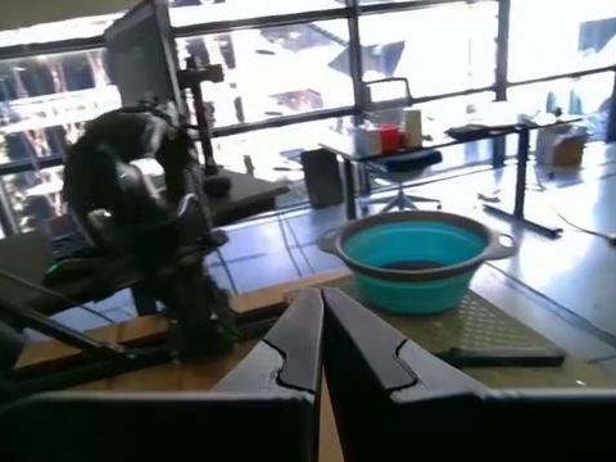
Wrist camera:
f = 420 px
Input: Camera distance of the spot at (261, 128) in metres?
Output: 3.79 m
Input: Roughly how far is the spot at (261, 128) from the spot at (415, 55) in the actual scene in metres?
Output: 1.62 m
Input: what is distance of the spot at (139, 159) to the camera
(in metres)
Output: 0.47 m
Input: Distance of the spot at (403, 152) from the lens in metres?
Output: 2.51 m
